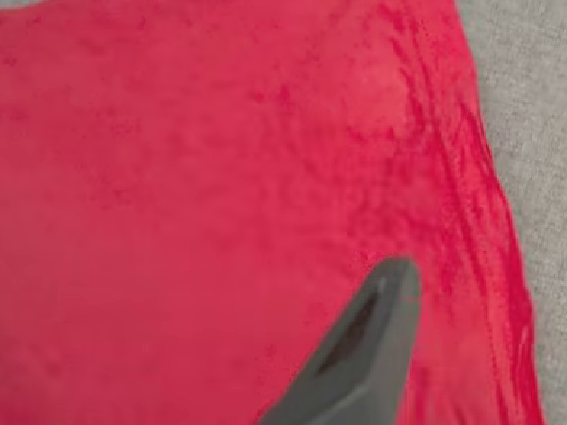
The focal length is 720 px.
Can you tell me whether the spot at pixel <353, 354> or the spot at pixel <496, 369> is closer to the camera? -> spot at pixel <353, 354>
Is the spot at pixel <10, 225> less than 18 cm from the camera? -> no
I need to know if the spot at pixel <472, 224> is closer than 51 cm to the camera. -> yes
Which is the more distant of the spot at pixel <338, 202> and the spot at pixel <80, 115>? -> spot at pixel <80, 115>
